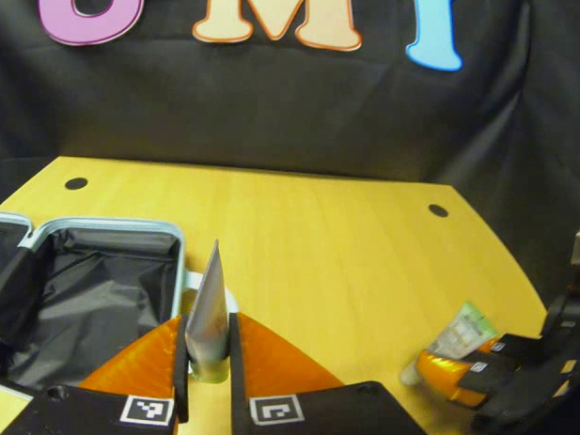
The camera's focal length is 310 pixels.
> Could you check which is nearer to the camera, the spot at pixel (x=259, y=336) or the spot at pixel (x=131, y=210)?
The spot at pixel (x=259, y=336) is closest.
> Relative to the spot at pixel (x=164, y=366), how far back does the spot at pixel (x=168, y=245) sit?
Roughly 12.0 in.
> The spot at pixel (x=434, y=236) and the spot at pixel (x=48, y=322): distance?
Around 27.4 in, point to point.
> Could you estimate how far the spot at pixel (x=43, y=342) is from the camera?
Approximately 9.4 in.
> Need depth of the spot at pixel (x=48, y=322) from the camera.
10.4 in or so.
> Compute the depth of the spot at pixel (x=434, y=236) in camera coordinates.
23.6 in, roughly.
> I need the actual distance from the spot at pixel (x=43, y=342) to the spot at pixel (x=131, y=210), not the on-screen one.
That's roughly 13.3 in.
